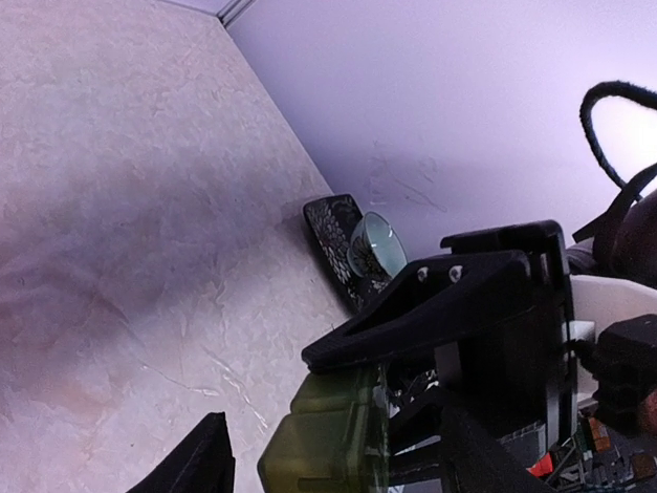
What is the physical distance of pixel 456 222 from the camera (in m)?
0.699

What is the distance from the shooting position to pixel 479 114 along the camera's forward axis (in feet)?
2.028

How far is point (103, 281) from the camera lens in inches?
10.00

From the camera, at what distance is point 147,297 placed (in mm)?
282

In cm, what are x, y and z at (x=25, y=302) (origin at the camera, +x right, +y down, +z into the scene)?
(-20.8, 3.8, 19.3)

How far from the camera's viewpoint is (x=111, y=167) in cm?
30.5

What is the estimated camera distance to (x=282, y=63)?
722 mm

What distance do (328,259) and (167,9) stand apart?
0.513 metres

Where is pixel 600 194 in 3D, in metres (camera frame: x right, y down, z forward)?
(0.520, -0.099, 0.570)

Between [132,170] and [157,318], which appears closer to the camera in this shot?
[157,318]

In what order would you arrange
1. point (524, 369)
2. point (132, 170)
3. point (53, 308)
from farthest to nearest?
1. point (132, 170)
2. point (53, 308)
3. point (524, 369)

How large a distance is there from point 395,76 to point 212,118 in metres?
0.368

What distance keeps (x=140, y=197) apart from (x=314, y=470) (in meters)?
0.319

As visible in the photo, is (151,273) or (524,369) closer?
(524,369)

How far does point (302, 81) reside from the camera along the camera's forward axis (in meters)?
0.719

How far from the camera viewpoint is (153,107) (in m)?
0.390

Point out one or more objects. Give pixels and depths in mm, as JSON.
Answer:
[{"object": "strip", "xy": [324, 440], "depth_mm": 81}]

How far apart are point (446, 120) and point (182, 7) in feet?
1.789
